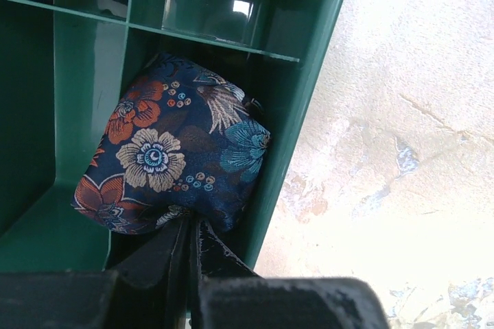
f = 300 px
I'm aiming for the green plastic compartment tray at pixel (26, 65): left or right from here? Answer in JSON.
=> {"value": "left"}
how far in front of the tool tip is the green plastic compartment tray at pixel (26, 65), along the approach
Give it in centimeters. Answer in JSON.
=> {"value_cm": 5.9}
